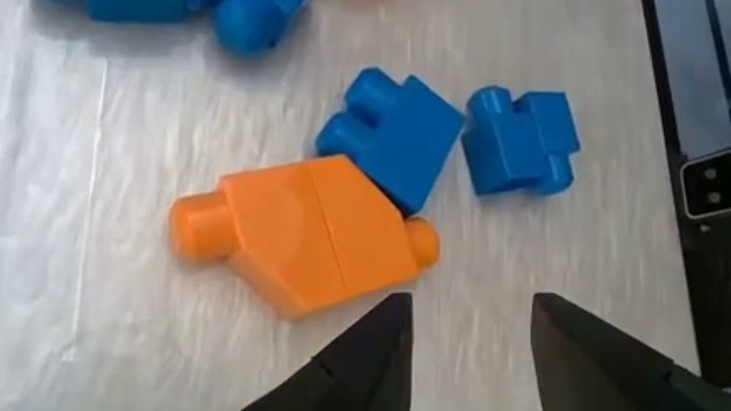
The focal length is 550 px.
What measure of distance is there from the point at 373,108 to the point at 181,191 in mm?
97

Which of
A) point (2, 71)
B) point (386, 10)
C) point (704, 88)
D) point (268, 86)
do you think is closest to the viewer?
point (2, 71)

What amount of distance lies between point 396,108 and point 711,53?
2.28m

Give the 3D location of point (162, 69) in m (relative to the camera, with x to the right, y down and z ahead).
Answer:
(-0.093, -0.062, 0.260)

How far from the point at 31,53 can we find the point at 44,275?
9.4cm

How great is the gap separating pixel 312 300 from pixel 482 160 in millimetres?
136

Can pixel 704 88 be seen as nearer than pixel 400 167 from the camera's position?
No

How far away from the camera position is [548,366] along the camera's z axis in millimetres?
89

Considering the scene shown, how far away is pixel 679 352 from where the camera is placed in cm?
35.4

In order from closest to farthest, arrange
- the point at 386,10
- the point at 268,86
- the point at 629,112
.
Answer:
the point at 268,86, the point at 386,10, the point at 629,112

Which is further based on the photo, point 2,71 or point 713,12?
point 713,12

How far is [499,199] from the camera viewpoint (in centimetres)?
32.3

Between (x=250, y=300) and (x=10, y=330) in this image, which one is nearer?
(x=10, y=330)

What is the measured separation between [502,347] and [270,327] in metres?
0.13

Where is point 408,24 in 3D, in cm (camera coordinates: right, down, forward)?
(2.7, -10.9, 33.1)

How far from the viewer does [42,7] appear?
0.24 metres

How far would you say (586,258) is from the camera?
34.1 centimetres

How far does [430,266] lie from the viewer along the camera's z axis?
0.27 m

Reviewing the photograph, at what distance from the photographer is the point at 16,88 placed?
23.2 centimetres

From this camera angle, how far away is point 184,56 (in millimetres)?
266

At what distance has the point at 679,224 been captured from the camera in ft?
1.27

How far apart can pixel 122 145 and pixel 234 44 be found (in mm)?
69

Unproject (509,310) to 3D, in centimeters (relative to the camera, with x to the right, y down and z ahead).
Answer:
(8.3, 6.0, 30.5)
